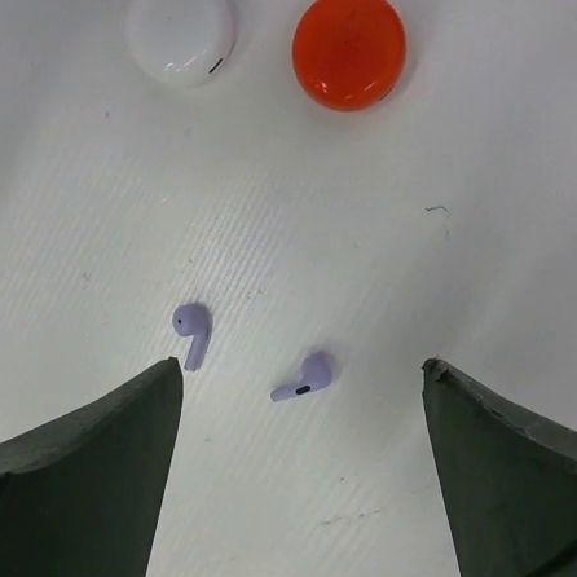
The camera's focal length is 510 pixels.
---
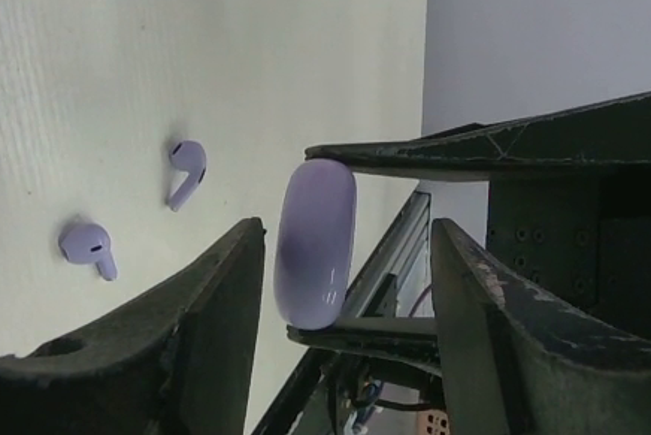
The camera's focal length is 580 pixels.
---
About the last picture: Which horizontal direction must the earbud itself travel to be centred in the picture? Right.
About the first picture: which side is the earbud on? Left.
